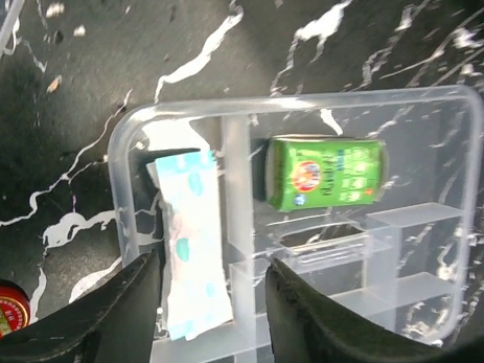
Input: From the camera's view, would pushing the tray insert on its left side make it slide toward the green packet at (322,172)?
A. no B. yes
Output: A. no
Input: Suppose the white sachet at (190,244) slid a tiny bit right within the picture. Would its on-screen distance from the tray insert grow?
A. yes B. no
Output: B. no
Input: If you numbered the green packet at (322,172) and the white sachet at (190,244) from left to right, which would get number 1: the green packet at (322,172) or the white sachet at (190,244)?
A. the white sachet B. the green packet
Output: A. the white sachet
